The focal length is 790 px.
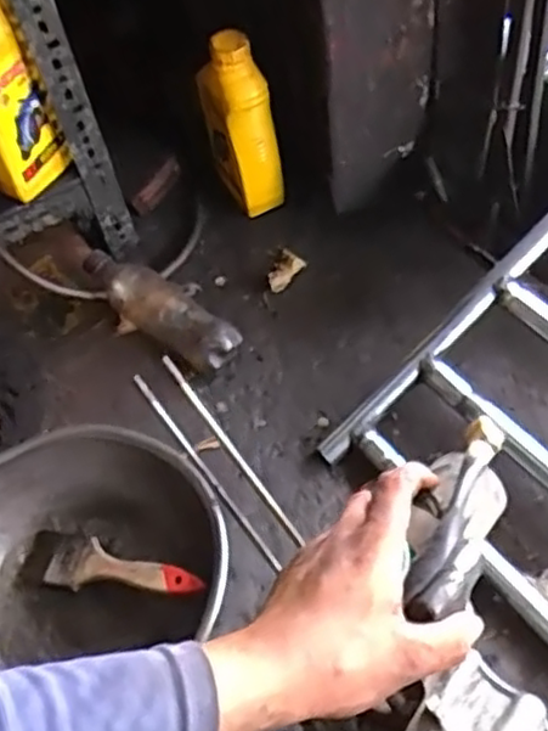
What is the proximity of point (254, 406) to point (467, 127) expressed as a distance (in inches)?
15.07

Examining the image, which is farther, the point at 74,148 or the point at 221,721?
the point at 74,148

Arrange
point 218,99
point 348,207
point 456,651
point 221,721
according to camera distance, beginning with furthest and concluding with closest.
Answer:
point 348,207 → point 218,99 → point 456,651 → point 221,721

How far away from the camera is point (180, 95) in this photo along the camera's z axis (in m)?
1.411

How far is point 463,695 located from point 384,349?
44.6 centimetres

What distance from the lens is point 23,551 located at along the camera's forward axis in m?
0.771

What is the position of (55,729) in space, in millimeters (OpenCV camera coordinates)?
(-88, 146, 332)

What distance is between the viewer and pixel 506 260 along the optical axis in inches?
30.95

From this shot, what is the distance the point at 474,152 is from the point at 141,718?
691 mm

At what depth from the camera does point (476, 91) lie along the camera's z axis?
80.8 cm

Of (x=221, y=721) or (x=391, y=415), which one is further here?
(x=391, y=415)

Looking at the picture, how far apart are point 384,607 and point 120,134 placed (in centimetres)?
125.3

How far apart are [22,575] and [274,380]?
316 millimetres

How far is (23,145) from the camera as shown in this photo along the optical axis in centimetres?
81.6

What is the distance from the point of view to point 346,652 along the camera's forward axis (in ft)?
1.252

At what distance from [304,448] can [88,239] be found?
1.360 feet

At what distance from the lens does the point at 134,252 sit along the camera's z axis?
99.6 centimetres

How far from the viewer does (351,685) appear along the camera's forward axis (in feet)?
1.244

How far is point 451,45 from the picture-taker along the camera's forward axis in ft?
2.545

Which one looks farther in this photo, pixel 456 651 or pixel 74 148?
pixel 74 148

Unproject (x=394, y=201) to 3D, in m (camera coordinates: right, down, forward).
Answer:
(0.146, -0.200, 0.938)

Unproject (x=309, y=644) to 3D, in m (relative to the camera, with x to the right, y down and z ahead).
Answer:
(0.017, 0.132, 0.385)

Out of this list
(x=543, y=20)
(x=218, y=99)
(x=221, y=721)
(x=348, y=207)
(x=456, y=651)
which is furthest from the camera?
(x=348, y=207)
